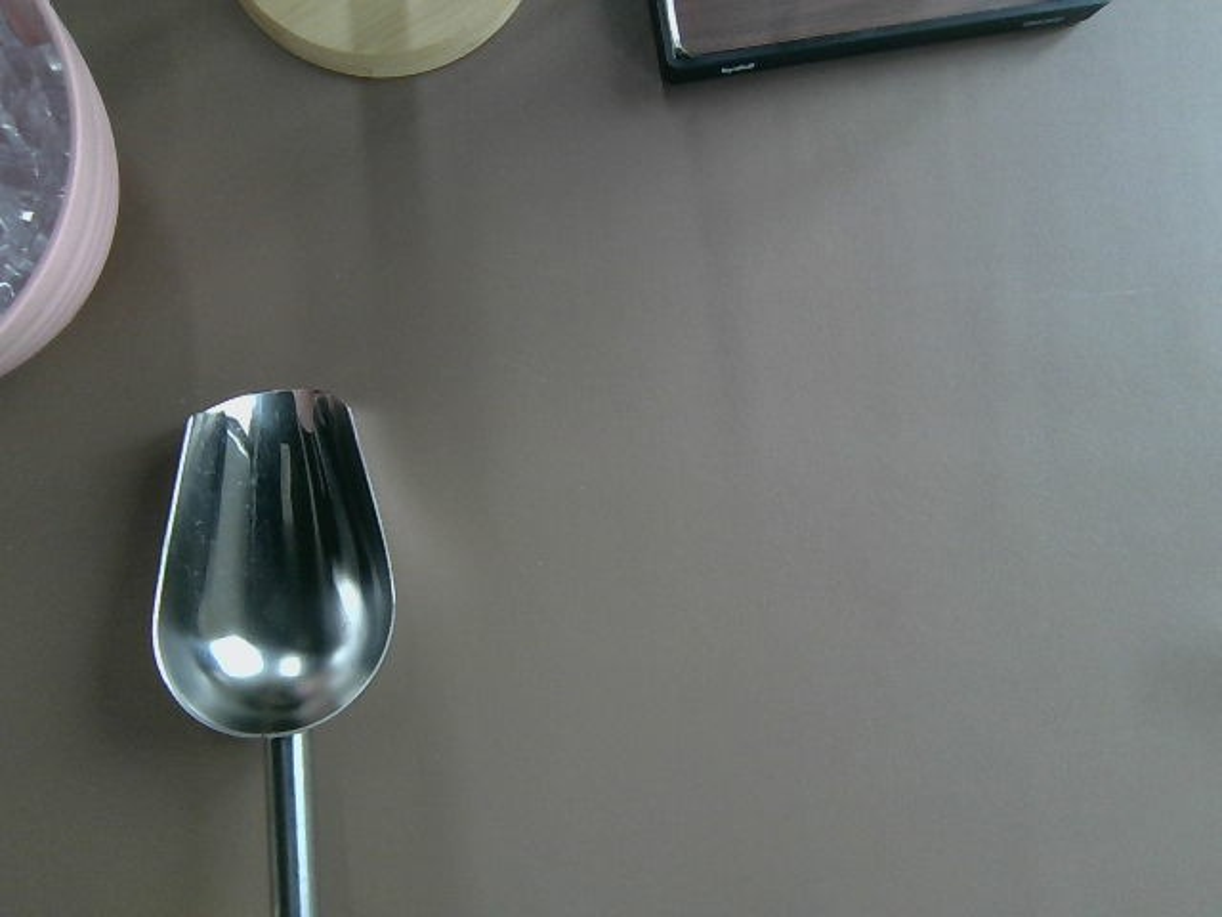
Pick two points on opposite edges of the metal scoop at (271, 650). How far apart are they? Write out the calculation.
True size ≈ 9.1 cm
Edges: (151, 635), (378, 665)
Size in pixels = √((378 − 151)² + (665 − 635)²) = 229 px
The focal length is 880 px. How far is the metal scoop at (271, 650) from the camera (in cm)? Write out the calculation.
Distance from the camera = focal length × true size ÷ size in pixels = 880 × 9.1 ÷ 229 = 35.0 cm
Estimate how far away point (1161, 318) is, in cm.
41.5
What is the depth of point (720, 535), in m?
0.40
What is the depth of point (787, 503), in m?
0.41
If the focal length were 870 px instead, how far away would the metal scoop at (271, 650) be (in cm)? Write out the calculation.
Distance from the camera = focal length × true size ÷ size in pixels = 870 × 9.1 ÷ 229 = 34.6 cm
